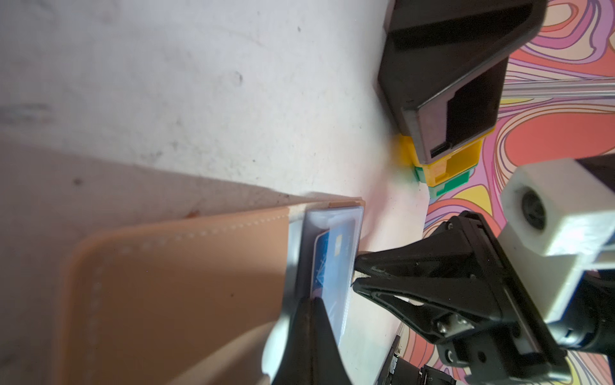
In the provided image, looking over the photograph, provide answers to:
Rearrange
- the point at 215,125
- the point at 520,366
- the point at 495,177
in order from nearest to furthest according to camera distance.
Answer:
the point at 215,125 → the point at 520,366 → the point at 495,177

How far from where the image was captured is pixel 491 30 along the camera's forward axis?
0.114 metres

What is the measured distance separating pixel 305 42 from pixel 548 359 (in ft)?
0.617

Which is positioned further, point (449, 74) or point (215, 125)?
point (449, 74)

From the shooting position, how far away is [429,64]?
12.9 centimetres

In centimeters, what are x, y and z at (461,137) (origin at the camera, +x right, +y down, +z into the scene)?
(14.7, -4.7, 20.7)

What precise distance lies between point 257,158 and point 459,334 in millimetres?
173

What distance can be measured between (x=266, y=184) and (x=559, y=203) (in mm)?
116

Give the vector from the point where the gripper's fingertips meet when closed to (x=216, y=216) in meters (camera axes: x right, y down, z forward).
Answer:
(-0.024, -0.044, -0.036)

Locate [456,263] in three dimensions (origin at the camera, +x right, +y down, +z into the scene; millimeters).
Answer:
(106, 50, 154)

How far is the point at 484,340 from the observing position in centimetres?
13.8

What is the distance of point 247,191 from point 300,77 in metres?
0.042

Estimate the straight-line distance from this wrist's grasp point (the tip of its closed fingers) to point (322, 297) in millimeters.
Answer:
12

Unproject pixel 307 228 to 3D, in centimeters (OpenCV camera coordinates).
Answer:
(-0.1, 1.6, 9.4)

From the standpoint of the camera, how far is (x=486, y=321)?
0.125 metres

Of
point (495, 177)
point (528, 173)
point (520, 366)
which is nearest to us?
point (528, 173)

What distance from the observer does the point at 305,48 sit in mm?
76

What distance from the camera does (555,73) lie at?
61.0 centimetres

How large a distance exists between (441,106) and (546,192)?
0.069 metres

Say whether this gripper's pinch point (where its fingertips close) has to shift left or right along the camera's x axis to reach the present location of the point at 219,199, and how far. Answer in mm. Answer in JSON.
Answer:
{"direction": "left", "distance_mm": 25}

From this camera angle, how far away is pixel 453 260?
0.152 m

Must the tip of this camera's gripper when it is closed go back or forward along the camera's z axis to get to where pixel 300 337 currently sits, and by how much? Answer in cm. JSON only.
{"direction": "back", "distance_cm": 2.4}

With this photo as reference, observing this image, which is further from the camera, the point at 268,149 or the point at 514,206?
the point at 514,206

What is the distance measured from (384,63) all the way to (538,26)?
7.3cm

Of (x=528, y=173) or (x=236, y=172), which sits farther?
(x=528, y=173)

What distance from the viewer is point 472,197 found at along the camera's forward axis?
28.54 inches

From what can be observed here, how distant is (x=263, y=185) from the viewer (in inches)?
2.87
